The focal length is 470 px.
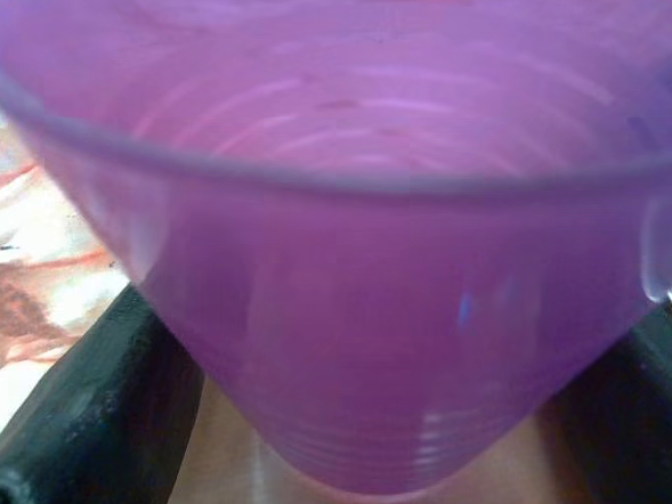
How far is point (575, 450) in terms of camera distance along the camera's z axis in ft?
0.240

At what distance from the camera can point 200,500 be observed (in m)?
0.084

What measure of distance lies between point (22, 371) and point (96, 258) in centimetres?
3.6

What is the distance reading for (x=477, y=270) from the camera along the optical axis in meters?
0.093

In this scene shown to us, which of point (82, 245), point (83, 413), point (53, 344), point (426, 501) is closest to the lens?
point (83, 413)

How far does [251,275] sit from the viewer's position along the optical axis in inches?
3.46

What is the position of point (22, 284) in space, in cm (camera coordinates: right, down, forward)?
(-8.5, 0.9, 12.5)

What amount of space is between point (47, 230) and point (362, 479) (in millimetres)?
118

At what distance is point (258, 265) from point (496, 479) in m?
0.059

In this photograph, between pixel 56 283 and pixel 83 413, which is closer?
pixel 83 413

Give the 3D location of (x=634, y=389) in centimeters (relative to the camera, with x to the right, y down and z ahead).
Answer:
(4.1, 1.9, 6.3)

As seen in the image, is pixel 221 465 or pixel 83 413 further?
pixel 221 465

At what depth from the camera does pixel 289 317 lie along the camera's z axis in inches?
3.28

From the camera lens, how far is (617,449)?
2.61 inches

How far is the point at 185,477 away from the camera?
0.287 ft

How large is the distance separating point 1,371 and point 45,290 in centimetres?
2.4

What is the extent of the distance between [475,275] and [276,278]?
0.039 meters

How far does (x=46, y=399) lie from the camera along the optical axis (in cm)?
6.1

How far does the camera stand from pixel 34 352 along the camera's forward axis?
0.360 feet

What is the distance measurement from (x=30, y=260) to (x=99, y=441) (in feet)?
0.318

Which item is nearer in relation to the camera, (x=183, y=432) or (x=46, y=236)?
(x=183, y=432)

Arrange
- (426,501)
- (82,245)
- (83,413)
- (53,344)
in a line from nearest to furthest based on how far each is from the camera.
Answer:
1. (83,413)
2. (426,501)
3. (53,344)
4. (82,245)

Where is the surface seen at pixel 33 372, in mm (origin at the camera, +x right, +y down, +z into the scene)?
(-69, 28, 106)
